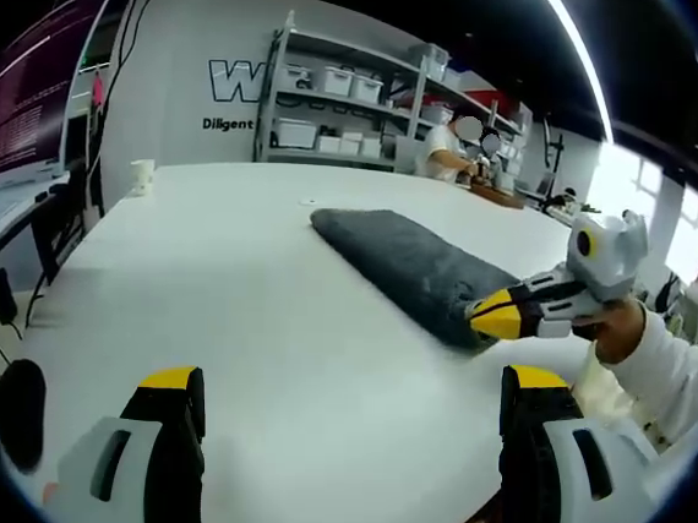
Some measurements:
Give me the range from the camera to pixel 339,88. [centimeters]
Maybe 192.5 cm.

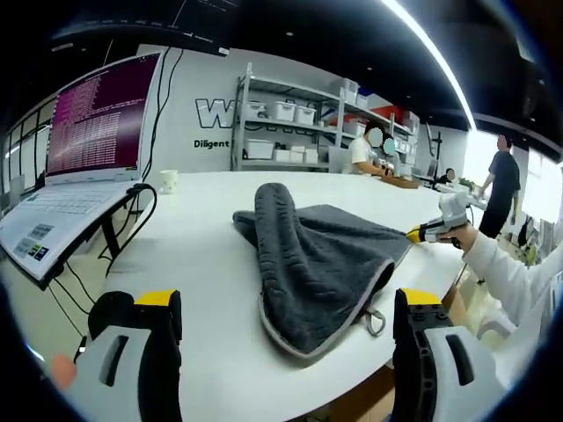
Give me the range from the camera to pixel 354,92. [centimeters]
Maybe 262.2 cm.

